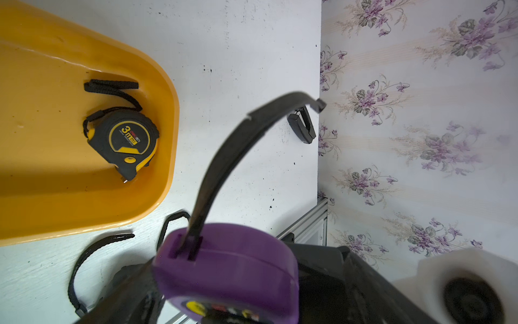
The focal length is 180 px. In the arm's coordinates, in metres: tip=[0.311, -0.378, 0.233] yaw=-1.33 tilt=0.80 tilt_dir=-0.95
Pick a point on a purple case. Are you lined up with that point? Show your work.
Purple case: at (229, 269)
Going straight down, the gripper lands at: (156, 184)
Gap right in the image ≈ -0.019 m (as if seen from straight overhead; perspective puts the point's pixel right of the landing spot)
Gap up in the image ≈ 0.010 m (as if seen from straight overhead; perspective puts the point's pixel below the landing spot)
Image right, in the arm's axes = (cos(yaw), sin(yaw)) = (cos(-1.33), sin(-1.33)) = (0.238, -0.971)
Image up, in the arm's axes = (-sin(yaw), cos(yaw)) = (0.971, 0.238)
Move = gap right × image right + gap up × image up = -0.019 × (0.238, -0.971) + 0.010 × (0.971, 0.238) = (0.005, 0.021) m
New position = tip + move = (0.311, -0.378) + (0.005, 0.021) = (0.316, -0.357) m
Distance to move = √(0.005² + 0.021²) = 0.022 m
Lined up (within 0.02 m)? 0.022 ≥ 0.02, so no
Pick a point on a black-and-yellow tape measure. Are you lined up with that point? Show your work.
Black-and-yellow tape measure: at (123, 140)
Going straight down, the gripper lands at: (156, 184)
Gap right in the image ≈ -0.024 m
Gap up in the image ≈ 0.049 m
Image right, in the arm's axes = (cos(yaw), sin(yaw)) = (cos(-1.33), sin(-1.33)) = (0.238, -0.971)
Image up, in the arm's axes = (-sin(yaw), cos(yaw)) = (0.971, 0.238)
Move = gap right × image right + gap up × image up = -0.024 × (0.238, -0.971) + 0.049 × (0.971, 0.238) = (0.042, 0.035) m
New position = tip + move = (0.311, -0.378) + (0.042, 0.035) = (0.353, -0.343) m
Distance to move = √(0.042² + 0.035²) = 0.055 m
Lined up (within 0.02 m)? 0.055 ≥ 0.02, so no
